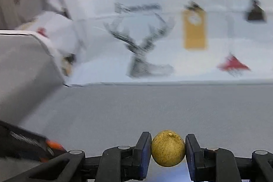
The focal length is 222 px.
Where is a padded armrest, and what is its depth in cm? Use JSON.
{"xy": [15, 63], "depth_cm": 41.0}
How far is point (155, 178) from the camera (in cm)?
33.1
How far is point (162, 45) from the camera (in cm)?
61.1
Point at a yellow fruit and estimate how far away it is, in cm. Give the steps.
Position in the image: (168, 148)
Endpoints: (168, 129), (168, 167)
Size in pixels = 167 − 129 = 38 px
Physical size ≈ 2.3 cm
Depth = focal length × physical size / size in pixels = 222 × 2.3 / 38 = 13.4 cm
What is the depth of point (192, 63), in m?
0.583
